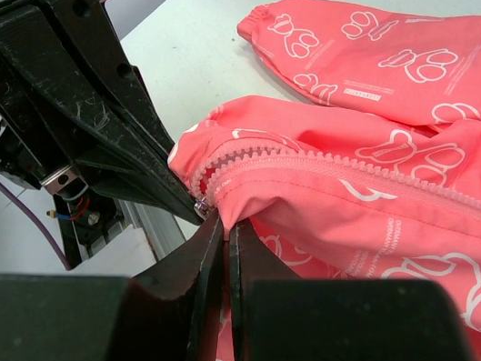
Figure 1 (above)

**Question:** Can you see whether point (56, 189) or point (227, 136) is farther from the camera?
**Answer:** Point (56, 189).

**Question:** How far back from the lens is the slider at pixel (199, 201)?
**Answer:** 6.5 inches.

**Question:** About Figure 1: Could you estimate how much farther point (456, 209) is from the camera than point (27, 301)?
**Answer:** 4.2 inches.

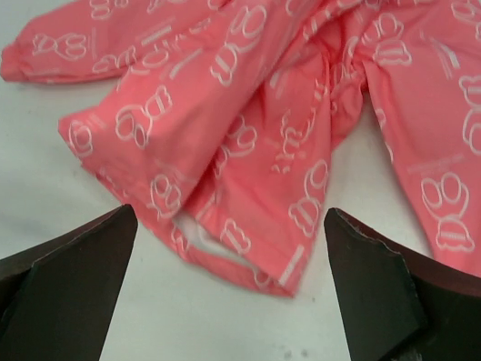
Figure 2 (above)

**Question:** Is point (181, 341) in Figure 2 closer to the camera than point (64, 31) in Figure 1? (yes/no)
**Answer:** No.

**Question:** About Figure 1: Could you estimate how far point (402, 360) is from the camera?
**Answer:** 1.1 inches.

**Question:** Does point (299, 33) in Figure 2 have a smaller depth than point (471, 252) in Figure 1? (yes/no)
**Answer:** No.

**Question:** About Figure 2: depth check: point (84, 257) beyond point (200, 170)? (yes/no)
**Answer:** No.

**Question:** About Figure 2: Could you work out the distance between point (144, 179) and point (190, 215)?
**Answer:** 2.3 inches.

